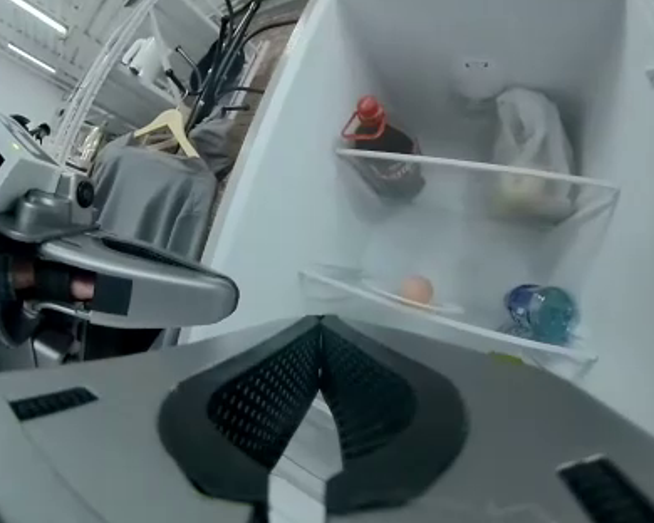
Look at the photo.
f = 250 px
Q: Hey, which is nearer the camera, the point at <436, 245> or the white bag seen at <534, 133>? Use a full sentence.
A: Between the point at <436, 245> and the white bag seen at <534, 133>, the one closer to the camera is the white bag seen at <534, 133>.
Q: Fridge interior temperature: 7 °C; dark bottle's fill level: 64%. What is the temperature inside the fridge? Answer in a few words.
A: 7 °C
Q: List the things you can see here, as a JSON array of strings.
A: ["gripper", "white fridge", "dark bottle with a red cap", "white plastic bag", "round orange-pink item", "clear blue plastic bottle", "grey garment", "clothes hanger"]
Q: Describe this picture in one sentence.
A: A gripper is in front of an open white fridge holding a few items on its shelves, with a grey garment on a hanger and some equipment off to the left.
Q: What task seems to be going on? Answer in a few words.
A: Taking items from or putting them in a fridge
